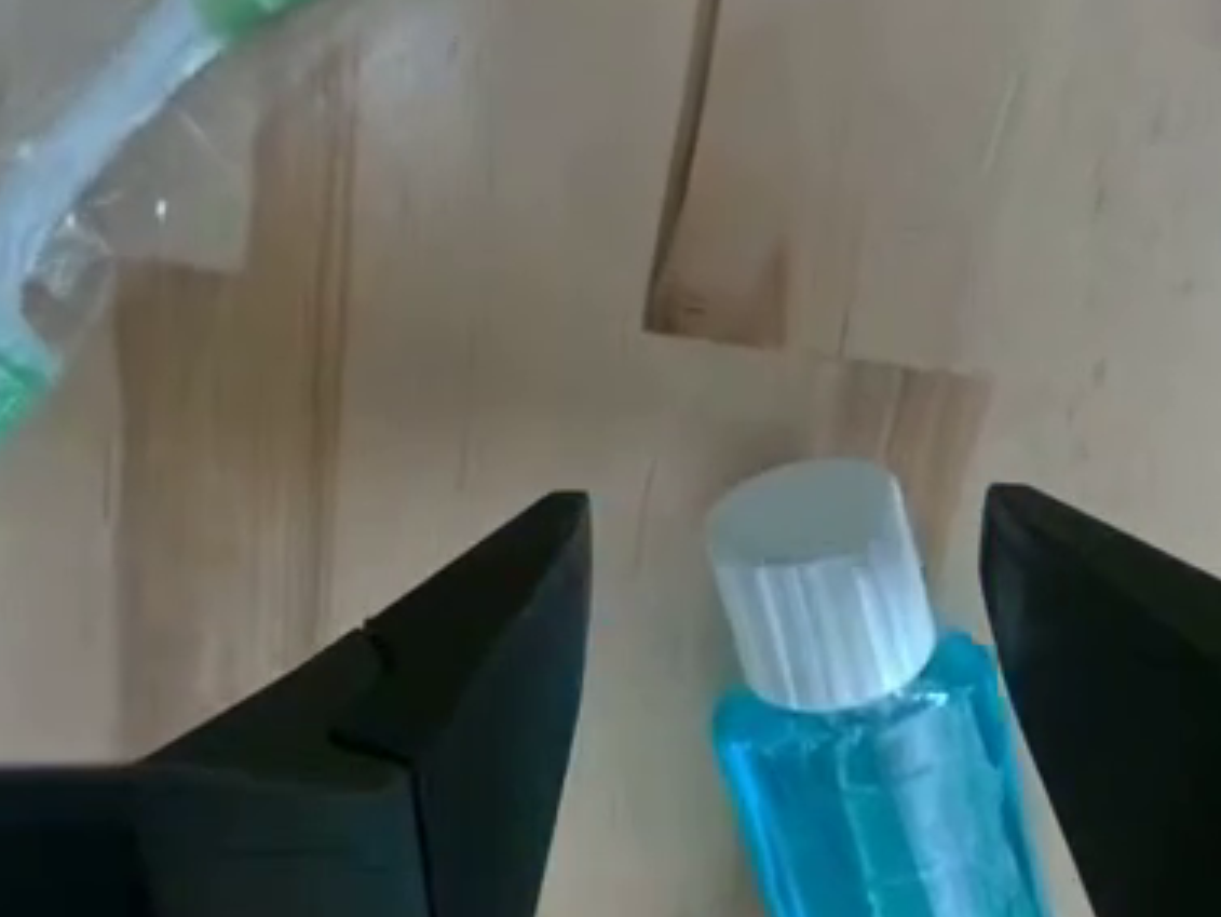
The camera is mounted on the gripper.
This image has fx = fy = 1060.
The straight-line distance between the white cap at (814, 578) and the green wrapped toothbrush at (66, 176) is 90 mm.
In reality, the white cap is 23 mm wide.
